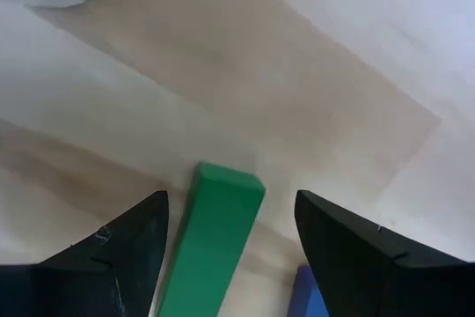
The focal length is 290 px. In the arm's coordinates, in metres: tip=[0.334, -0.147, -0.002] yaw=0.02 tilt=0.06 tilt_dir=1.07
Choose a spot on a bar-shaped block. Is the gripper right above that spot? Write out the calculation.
Bar-shaped block: pixel (217, 232)
Going straight down, the gripper lands at: (238, 205)
Error right in the picture ≈ -0.008 m
Error up in the picture ≈ -0.009 m
Picture right, in the arm's axes = (cos(yaw), sin(yaw)) = (cos(0.02), sin(0.02)) = (1.000, 0.020)
Picture up, in the arm's axes = (-sin(yaw), cos(yaw)) = (-0.020, 1.000)
Move = error right × picture right + error up × picture up = -0.008 × (1.000, 0.020) + (-0.009) × (-0.020, 1.000) = (-0.008, -0.009) m
Goal = tip + move = (0.334, -0.147) + (-0.008, -0.009) = (0.326, -0.156) m
Distance to move = √((-0.008)² + (-0.009)²) = 0.012 m
Lined up (within 0.02 m)? 0.012 < 0.02, so yes
